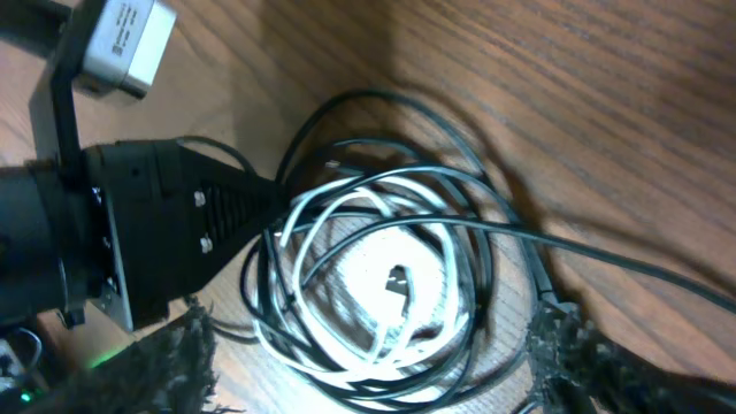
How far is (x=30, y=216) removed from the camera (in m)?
0.123

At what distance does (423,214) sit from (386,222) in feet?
0.064

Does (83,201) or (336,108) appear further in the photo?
(336,108)

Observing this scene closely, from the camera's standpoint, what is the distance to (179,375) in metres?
0.076

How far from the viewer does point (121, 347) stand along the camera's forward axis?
0.352 meters

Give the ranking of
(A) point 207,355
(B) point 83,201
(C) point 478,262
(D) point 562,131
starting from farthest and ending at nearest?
(C) point 478,262 → (D) point 562,131 → (B) point 83,201 → (A) point 207,355

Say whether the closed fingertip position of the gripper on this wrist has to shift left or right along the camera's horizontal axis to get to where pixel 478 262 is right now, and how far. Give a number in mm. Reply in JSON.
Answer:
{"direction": "right", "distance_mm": 57}

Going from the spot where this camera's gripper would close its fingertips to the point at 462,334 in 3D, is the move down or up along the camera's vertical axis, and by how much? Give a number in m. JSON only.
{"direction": "down", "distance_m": 0.032}

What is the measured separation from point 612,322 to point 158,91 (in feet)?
1.049

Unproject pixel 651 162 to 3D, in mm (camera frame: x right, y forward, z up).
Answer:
(115, 148, 17)

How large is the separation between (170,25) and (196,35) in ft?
0.382

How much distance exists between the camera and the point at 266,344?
246 mm

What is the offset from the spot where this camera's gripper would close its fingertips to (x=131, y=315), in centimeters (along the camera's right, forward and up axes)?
(-8.1, 3.5, -0.4)

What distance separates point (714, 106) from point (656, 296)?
7.7cm

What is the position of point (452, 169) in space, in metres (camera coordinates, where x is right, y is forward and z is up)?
(0.042, 0.179, 0.017)

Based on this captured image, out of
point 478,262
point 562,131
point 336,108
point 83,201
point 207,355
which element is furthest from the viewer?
point 336,108

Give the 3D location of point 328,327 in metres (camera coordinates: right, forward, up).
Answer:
(-0.023, 0.234, -0.076)

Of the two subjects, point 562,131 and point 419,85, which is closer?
point 562,131

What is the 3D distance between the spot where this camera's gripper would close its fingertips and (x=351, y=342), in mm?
141

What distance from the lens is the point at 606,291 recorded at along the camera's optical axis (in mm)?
162

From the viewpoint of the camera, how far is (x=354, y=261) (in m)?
0.219

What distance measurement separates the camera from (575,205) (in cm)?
16.3

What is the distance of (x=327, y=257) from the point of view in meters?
0.217

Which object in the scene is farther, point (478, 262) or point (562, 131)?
point (478, 262)

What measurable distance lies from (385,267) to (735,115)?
0.523ft

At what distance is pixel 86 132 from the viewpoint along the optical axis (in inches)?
13.00

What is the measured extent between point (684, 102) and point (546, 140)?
0.049 metres
